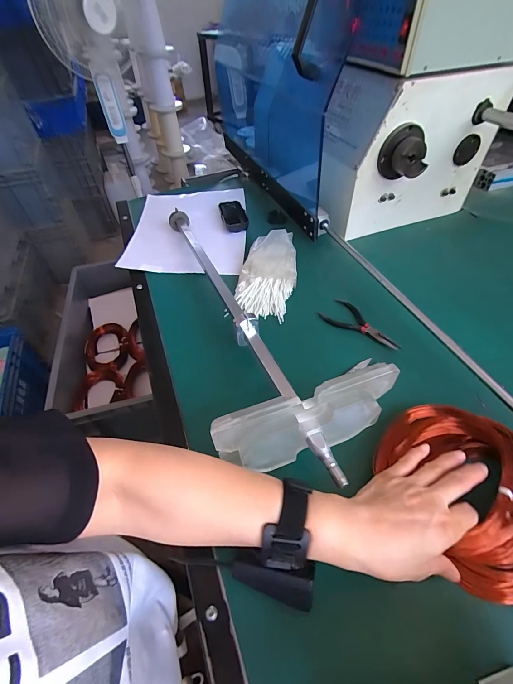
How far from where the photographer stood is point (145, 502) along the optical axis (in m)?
0.241

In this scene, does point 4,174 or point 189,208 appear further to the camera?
point 4,174

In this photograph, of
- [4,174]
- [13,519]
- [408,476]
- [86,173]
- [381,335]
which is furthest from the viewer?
[86,173]

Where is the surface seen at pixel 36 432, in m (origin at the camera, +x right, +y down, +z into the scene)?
(-0.153, 0.063, 0.220)

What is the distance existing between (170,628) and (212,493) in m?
0.201

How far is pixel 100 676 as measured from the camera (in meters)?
0.177

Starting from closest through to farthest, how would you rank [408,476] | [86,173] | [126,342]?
[408,476] → [126,342] → [86,173]

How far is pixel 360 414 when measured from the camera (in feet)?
1.067

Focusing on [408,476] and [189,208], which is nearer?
[408,476]

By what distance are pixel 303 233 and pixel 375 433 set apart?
1.495 feet

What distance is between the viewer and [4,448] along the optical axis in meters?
0.197

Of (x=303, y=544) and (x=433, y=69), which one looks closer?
(x=303, y=544)

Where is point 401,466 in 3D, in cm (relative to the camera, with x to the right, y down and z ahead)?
(14.1, 12.1, 30.6)

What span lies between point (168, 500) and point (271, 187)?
30.87 inches

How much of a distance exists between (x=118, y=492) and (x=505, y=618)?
34.0 centimetres

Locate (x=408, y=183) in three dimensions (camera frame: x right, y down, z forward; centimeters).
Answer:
(30.4, -31.8, 63.6)

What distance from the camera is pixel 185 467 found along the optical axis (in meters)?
0.259

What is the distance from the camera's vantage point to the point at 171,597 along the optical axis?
34.1 cm

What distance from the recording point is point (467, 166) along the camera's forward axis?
666mm

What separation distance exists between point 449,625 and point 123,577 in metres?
0.285

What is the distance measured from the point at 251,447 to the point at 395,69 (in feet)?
2.056

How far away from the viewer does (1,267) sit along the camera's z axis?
1336mm

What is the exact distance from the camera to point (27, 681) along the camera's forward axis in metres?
0.146
